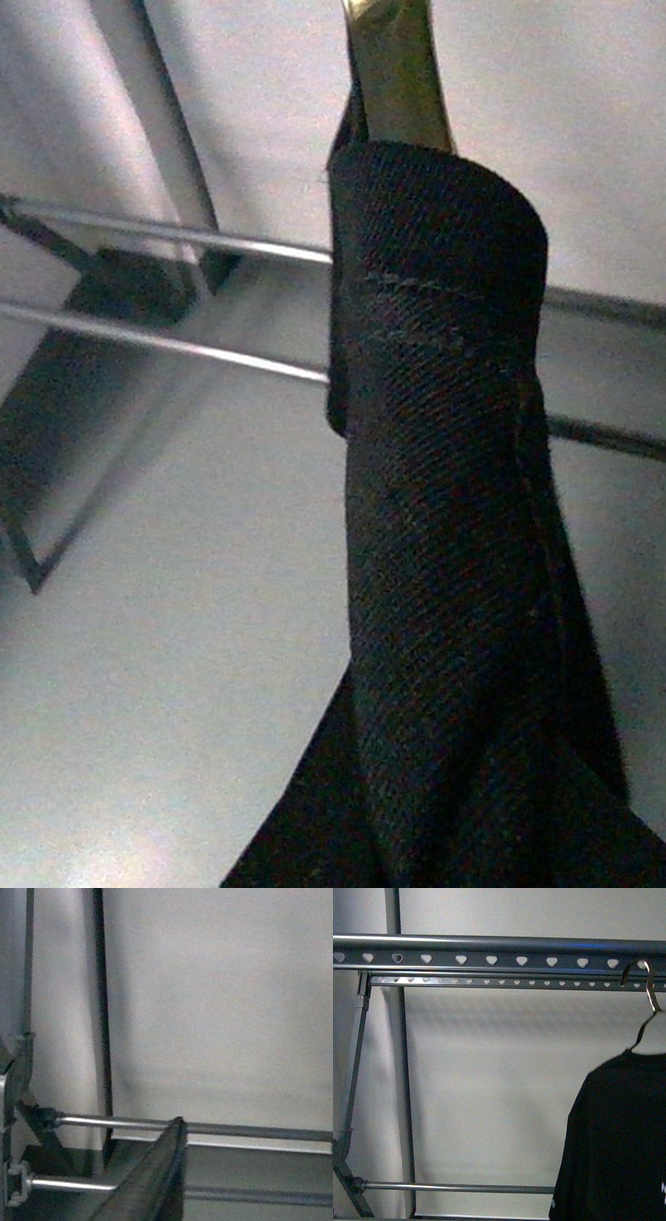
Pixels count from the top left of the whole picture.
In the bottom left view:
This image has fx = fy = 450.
When you look at this picture and think about how far things are from the camera, which would you say is nearer, the spot at pixel (17, 1203) or the spot at pixel (147, 1177)?
The spot at pixel (147, 1177)

Work out which of the spot at pixel (23, 945) and the spot at pixel (53, 1127) is closer to the camera.
The spot at pixel (23, 945)

Looking from the camera, how much further away is the spot at pixel (4, 1193) than the spot at pixel (174, 1130) (mm)?
766 mm

